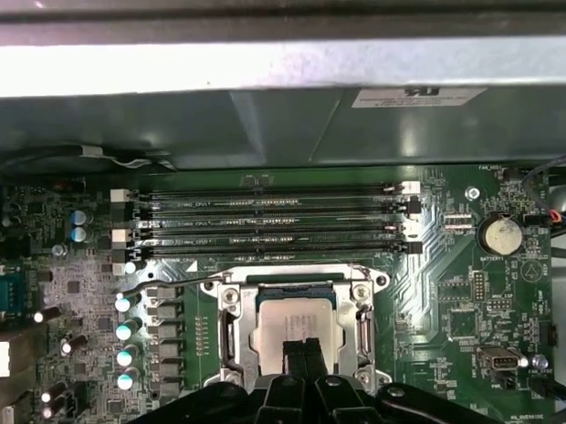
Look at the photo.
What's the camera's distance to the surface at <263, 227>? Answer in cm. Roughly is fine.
Around 20 centimeters

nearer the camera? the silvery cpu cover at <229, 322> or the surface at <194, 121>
The surface at <194, 121>

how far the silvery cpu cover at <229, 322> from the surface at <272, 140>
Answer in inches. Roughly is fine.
Around 4 inches

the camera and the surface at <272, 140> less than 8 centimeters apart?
No

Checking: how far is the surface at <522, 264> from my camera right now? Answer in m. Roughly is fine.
Around 0.20 meters

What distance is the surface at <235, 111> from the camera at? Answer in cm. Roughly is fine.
Around 11 centimeters

